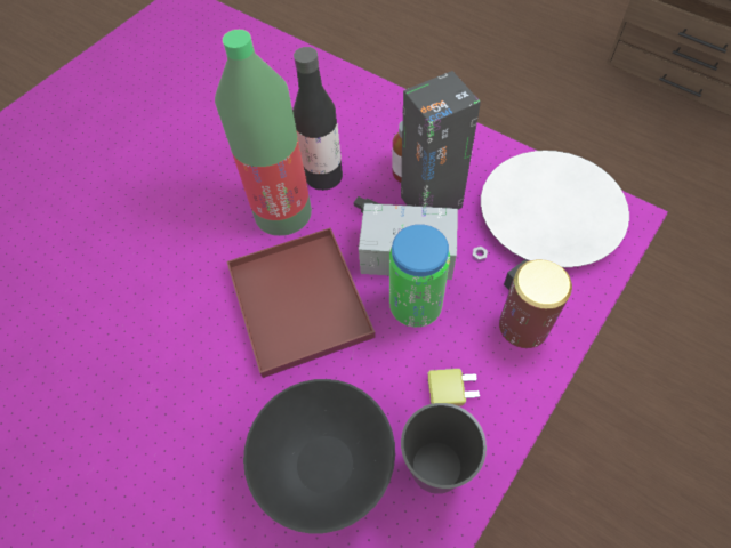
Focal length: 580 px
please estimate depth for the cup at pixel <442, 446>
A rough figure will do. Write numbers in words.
Seven hundred two millimetres
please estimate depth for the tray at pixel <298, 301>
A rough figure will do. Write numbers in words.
Eight hundred eleven millimetres
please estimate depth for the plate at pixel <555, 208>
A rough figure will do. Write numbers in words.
Eight hundred seventy-three millimetres
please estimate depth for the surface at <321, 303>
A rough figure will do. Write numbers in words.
Eight hundred eight millimetres
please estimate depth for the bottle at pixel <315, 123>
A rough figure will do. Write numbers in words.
Seven hundred ninety-two millimetres
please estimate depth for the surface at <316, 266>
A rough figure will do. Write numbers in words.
Eight hundred thirty-nine millimetres
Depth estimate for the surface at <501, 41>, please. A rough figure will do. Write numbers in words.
Two thousand three hundred thirty-four millimetres
